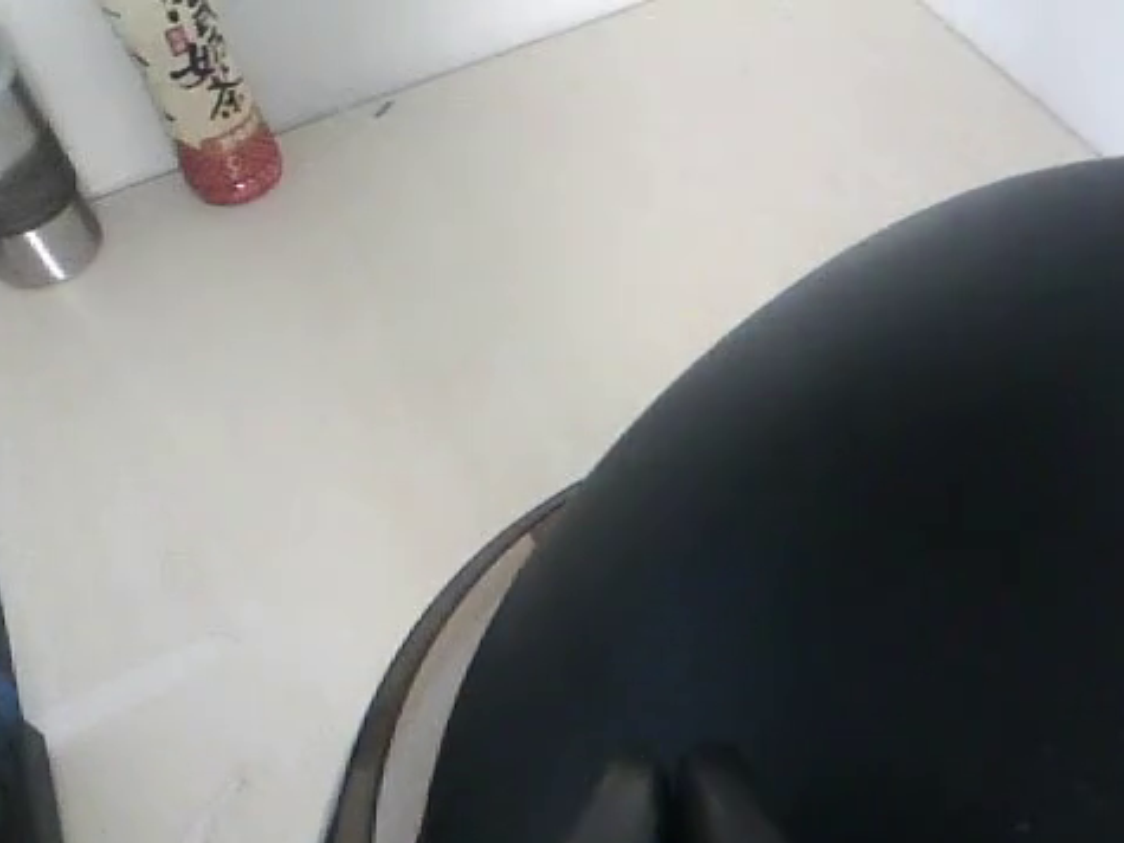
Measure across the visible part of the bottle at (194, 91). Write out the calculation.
Real size ~ 5.3 cm
Edges: (160, 108), (237, 71)
Size in the image = sqrt((237 - 160)**2 + (108 - 71)**2) = 85 px
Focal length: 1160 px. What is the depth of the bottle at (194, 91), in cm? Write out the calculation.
Distance from the camera = focal length * real size / size in the image = 1160 * 5.3 / 85 = 72.3 cm
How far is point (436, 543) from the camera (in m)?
0.631
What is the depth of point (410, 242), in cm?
78.0
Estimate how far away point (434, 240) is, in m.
0.781
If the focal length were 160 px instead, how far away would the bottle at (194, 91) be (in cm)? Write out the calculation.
Distance from the camera = focal length * real size / size in the image = 160 * 5.3 / 85 = 10.0 cm
